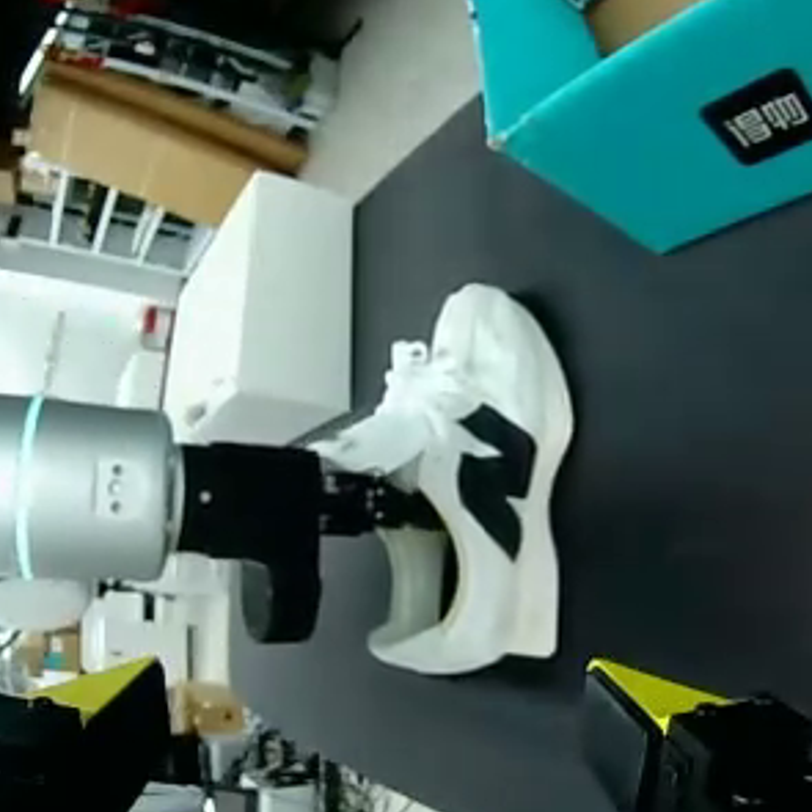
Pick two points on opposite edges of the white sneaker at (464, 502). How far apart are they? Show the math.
Real span ≈ 22.7 cm
Edge pixels: (421, 345), (506, 653)
Apparent span = √((506 − 421)² + (653 − 345)²) = 320 px
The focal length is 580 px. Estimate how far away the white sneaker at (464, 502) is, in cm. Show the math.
Depth = focal length × real span ÷ apparent span = 580 × 22.7 ÷ 320 = 41.1 cm
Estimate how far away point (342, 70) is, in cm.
297.2
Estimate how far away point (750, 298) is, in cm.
28.4
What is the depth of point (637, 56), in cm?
18.6
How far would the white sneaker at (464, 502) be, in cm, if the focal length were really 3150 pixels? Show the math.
Depth = focal length × real span ÷ apparent span = 3150 × 22.7 ÷ 320 = 223.5 cm
